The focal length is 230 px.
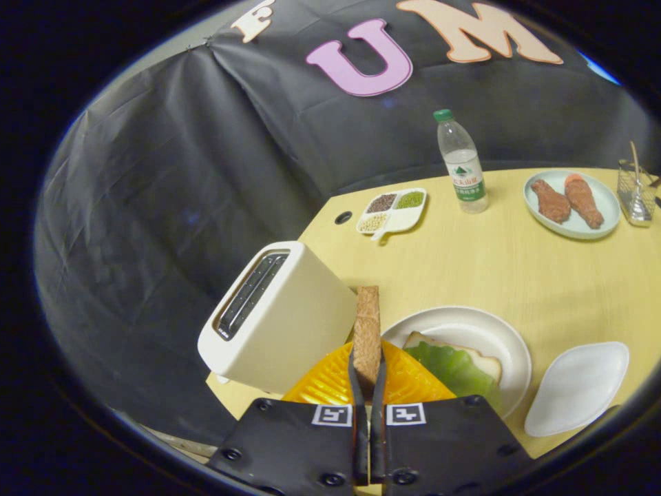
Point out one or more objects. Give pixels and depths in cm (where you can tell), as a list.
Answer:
- wire holder (636, 190)
- leafy greens (454, 369): 17.5 cm
- orange ribbed plate (330, 382): 8.7 cm
- empty white tray (578, 386)
- pale plate (601, 196)
- water bottle (462, 161)

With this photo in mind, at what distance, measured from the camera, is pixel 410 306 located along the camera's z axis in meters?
0.306

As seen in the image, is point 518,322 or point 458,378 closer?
point 458,378

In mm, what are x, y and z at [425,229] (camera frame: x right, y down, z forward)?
(185, -44, 413)

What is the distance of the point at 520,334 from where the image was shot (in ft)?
0.576

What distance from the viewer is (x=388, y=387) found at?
8.0 centimetres

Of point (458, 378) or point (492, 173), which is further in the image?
point (492, 173)

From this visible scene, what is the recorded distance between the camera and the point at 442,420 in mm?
46

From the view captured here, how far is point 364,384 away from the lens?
9.1cm

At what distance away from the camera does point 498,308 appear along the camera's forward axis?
22.0cm

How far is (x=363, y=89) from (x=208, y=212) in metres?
0.651

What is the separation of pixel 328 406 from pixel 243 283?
0.276 m

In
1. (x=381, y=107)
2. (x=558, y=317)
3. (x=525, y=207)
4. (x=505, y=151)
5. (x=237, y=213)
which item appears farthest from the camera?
(x=237, y=213)

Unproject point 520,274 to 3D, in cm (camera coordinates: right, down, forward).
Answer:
(26.0, 4.0, 22.8)

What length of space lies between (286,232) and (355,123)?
521mm

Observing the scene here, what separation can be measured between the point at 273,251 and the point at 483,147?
569mm

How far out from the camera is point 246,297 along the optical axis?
0.898ft

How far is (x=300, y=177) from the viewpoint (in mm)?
841
